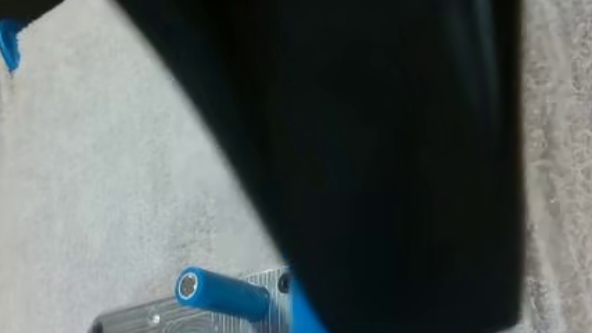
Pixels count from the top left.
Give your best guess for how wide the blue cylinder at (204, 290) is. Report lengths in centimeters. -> 1.6 centimeters
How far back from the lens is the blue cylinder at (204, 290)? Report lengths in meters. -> 0.380 meters
